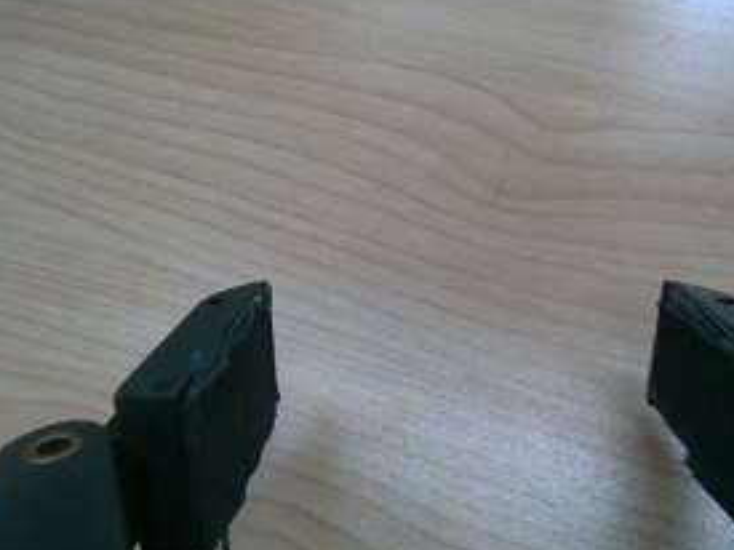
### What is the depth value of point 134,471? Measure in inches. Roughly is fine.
roughly 3 inches

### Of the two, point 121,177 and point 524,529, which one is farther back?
point 121,177

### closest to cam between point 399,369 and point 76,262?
point 399,369

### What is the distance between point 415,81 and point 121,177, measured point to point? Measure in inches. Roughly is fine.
roughly 3 inches

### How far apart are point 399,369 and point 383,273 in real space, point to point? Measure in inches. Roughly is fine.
roughly 1 inch

